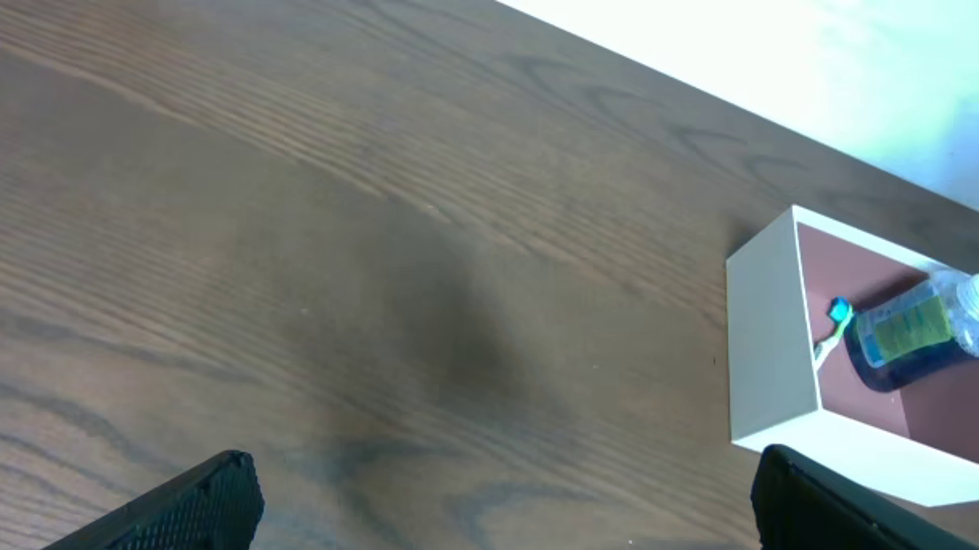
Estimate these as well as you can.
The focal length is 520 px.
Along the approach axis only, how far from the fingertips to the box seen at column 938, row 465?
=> 8.3 in
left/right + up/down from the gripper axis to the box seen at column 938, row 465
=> 12.7 in to the right, then 8.2 in down
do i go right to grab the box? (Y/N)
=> Y
